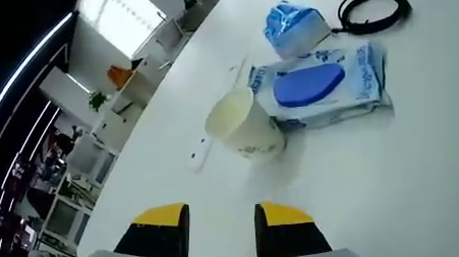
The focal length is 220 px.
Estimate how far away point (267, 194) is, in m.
0.240
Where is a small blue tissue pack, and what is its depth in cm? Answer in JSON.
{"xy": [295, 28], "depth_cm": 33.7}
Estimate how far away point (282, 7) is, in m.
0.389
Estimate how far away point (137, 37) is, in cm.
366.2
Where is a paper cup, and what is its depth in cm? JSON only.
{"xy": [247, 140], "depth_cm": 23.1}
